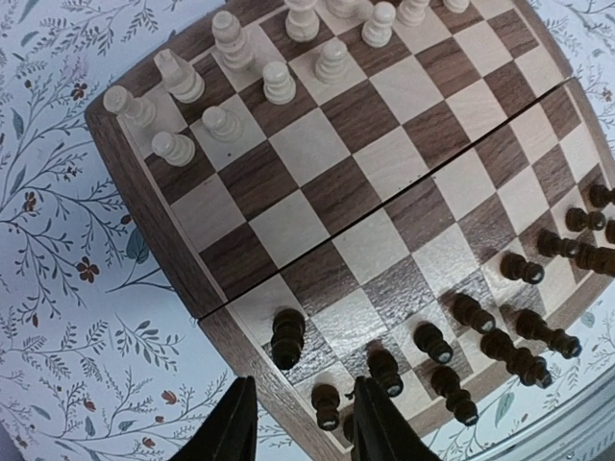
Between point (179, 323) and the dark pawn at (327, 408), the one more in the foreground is the dark pawn at (327, 408).
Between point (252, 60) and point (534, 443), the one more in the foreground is point (252, 60).
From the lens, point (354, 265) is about 16 centimetres away.
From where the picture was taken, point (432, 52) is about 15 centimetres away.
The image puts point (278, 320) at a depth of 16 centimetres.
